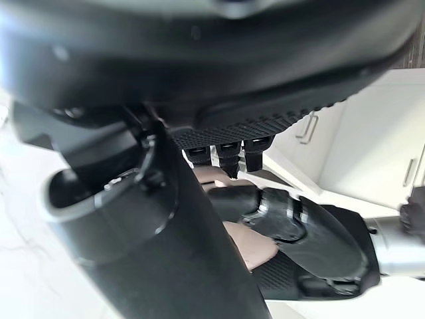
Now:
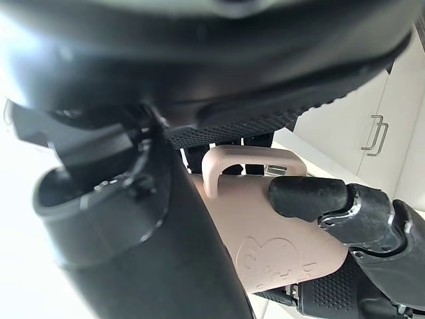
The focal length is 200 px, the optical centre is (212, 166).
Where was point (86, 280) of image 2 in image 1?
moved
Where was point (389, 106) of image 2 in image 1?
hidden
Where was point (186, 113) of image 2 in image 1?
on the gripper
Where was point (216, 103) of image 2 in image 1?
on the gripper
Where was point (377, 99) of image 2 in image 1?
hidden
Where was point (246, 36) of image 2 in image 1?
on the gripper
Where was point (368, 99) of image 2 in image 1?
hidden
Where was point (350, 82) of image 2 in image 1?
on the gripper
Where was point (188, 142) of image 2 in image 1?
on the gripper
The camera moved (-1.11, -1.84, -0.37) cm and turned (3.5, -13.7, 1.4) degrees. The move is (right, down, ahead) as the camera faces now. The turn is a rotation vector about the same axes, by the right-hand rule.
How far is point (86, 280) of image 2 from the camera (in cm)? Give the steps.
Match in image 1: it moved, so can't triangulate
Estimated depth ≈ 6.1 cm
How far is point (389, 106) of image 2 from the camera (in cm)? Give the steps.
Match in image 1: hidden, so can't triangulate
Estimated depth ≈ 66.7 cm
